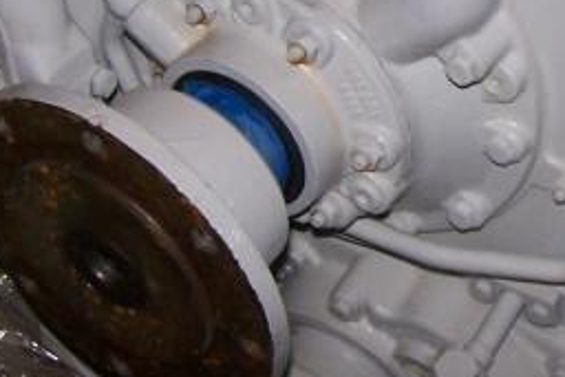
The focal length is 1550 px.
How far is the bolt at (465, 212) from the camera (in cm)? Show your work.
Opposite edges: (442, 207), (493, 207)
True size ≈ 3.9 cm
Size in pixels = 493 − 442 = 51 px
Distance = focal length × true size ÷ size in pixels = 1550 × 3.9 ÷ 51 = 118.5 cm
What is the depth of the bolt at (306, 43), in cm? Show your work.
Opposite edges: (286, 43), (332, 43)
True size ≈ 3.1 cm
Size in pixels = 332 − 286 = 46 px
Distance = focal length × true size ÷ size in pixels = 1550 × 3.1 ÷ 46 = 104.5 cm
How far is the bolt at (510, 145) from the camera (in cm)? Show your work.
Opposite edges: (482, 141), (532, 141)
True size ≈ 3.8 cm
Size in pixels = 532 − 482 = 50 px
Distance = focal length × true size ÷ size in pixels = 1550 × 3.8 ÷ 50 = 117.8 cm
